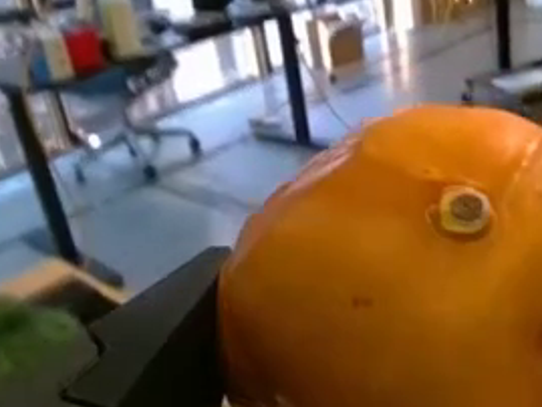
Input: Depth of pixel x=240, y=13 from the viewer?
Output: 2.82 m
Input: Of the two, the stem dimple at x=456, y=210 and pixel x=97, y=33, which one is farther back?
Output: pixel x=97, y=33
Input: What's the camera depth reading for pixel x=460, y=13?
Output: 5.48 m
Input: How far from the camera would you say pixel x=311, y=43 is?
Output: 4.71 m
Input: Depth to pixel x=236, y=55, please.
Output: 4.31 m
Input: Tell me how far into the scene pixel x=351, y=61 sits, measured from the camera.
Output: 4.74 m
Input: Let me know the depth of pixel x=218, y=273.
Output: 0.10 m
